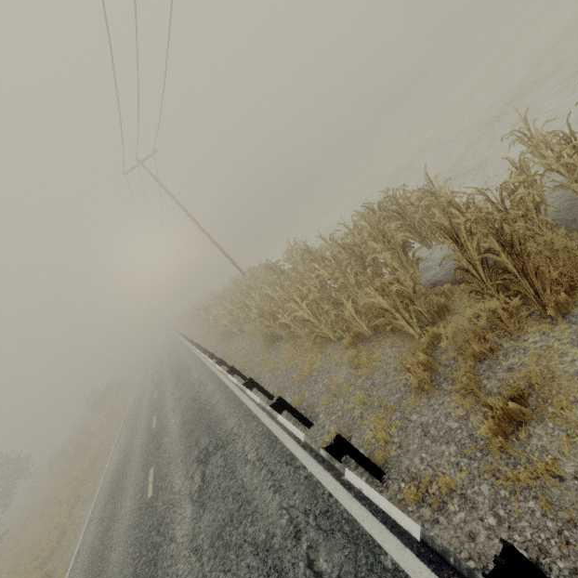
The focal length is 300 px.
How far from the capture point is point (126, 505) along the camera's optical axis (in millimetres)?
9418

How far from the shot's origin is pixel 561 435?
2.90 m

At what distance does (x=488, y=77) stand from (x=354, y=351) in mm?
21032

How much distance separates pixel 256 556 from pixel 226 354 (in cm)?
1035

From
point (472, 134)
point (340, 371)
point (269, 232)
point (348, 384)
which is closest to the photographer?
point (348, 384)

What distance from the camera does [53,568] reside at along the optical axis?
11.0 meters

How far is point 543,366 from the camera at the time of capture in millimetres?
3472

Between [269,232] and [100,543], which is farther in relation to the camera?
[269,232]

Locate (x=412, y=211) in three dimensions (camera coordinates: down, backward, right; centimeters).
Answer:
(-191, -726, 303)

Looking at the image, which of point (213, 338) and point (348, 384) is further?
point (213, 338)

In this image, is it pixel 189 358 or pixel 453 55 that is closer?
pixel 189 358

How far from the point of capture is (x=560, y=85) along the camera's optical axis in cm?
929

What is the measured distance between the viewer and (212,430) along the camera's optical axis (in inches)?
345

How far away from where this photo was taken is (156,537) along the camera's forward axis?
667 cm

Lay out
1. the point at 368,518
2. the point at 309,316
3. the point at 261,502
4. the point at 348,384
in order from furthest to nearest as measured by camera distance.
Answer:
1. the point at 309,316
2. the point at 348,384
3. the point at 261,502
4. the point at 368,518

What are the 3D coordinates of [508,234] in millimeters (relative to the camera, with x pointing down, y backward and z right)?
(-708, -3839, 2863)

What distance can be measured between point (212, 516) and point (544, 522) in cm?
539

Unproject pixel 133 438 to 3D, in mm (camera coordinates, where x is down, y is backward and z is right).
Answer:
(7792, -15692, -8130)

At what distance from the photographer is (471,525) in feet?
9.58

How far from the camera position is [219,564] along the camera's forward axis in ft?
15.4

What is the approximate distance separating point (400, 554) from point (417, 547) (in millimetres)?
186
